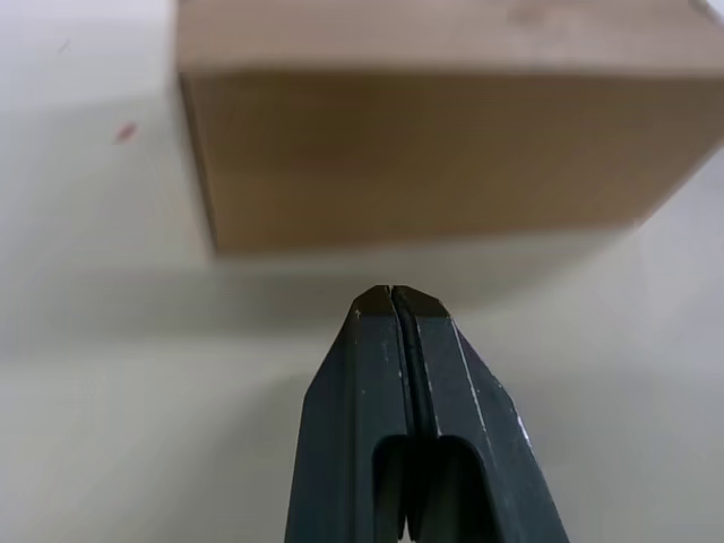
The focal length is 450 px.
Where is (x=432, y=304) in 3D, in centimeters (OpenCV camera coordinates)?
(1.2, 0.6, 7.8)

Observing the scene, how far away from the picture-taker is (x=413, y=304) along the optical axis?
0.078 meters

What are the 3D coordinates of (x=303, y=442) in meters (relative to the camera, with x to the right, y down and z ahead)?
(-0.008, 0.022, 0.059)

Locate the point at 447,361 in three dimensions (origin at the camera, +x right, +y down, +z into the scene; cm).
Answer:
(1.2, 1.3, 6.5)

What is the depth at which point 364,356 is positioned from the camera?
6.5 cm

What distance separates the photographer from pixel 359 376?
0.201ft

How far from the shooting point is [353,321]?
0.073 m

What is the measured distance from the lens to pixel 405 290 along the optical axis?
0.086 metres

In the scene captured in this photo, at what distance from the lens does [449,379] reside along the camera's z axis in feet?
0.203

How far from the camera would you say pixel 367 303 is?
3.10 inches

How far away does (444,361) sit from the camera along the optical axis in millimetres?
65

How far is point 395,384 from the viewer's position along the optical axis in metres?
0.061
